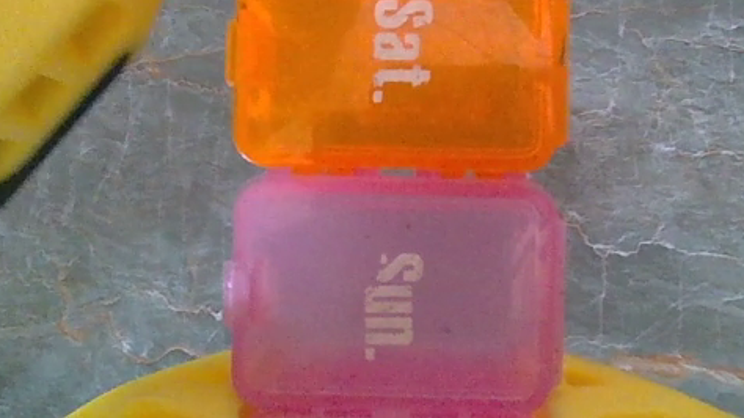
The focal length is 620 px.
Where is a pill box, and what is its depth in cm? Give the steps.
Location: (388, 51)
Edge pixels: (229, 49), (565, 56)
Size in the image = √((565 − 229)² + (56 − 49)²) = 336 px
Physical size ≈ 4.0 cm
Depth = focal length × physical size ÷ size in the image = 620 × 4.0 ÷ 336 = 7.4 cm
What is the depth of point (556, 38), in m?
0.072
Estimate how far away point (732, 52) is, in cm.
16.5
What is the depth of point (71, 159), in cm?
23.9
